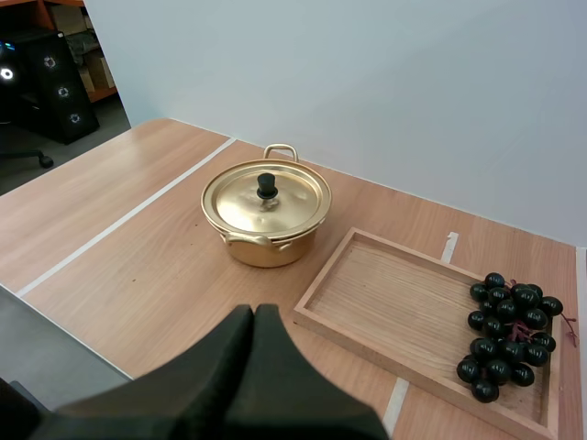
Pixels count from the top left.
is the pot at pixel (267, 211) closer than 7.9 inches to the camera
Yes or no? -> No
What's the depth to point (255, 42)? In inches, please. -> 22 inches
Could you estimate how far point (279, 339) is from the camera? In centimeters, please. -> 9 centimeters
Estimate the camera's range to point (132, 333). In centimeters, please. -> 40 centimeters
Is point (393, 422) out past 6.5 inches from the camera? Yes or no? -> Yes
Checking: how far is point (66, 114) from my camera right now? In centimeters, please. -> 188 centimeters
